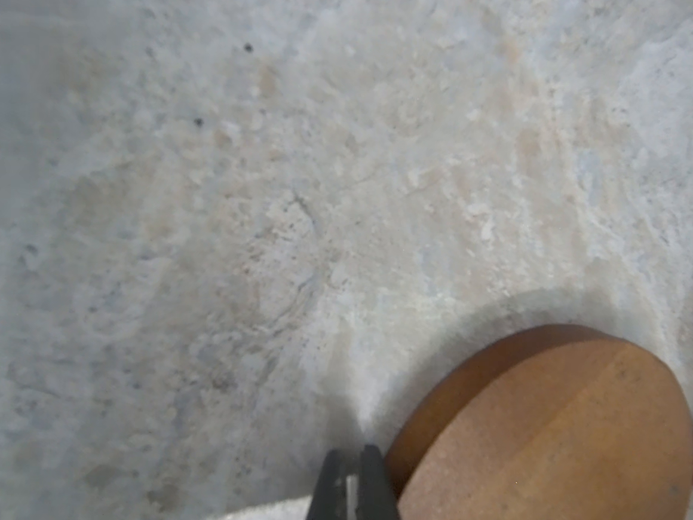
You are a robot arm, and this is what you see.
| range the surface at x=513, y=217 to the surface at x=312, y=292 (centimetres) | 5 |
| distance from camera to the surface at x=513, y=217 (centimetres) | 10 |
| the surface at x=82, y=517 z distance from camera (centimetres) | 8 |
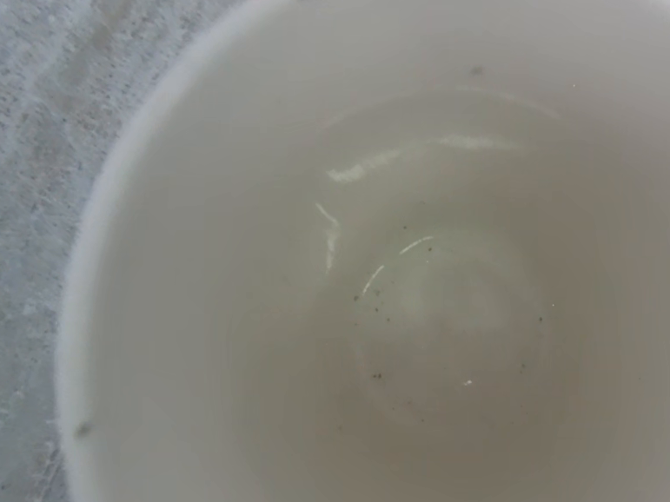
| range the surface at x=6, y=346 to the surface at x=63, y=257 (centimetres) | 3 |
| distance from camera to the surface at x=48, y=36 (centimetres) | 19 |
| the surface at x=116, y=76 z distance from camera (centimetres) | 18 |
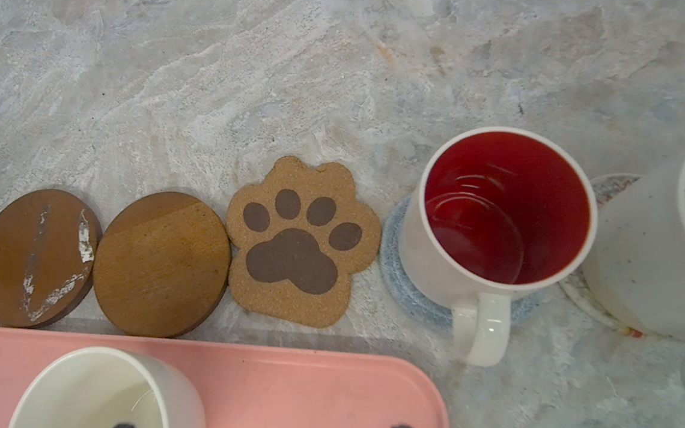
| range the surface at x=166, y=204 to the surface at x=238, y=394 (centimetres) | 15 |
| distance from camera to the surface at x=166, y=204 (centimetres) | 30 |
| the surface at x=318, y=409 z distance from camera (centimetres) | 27 |
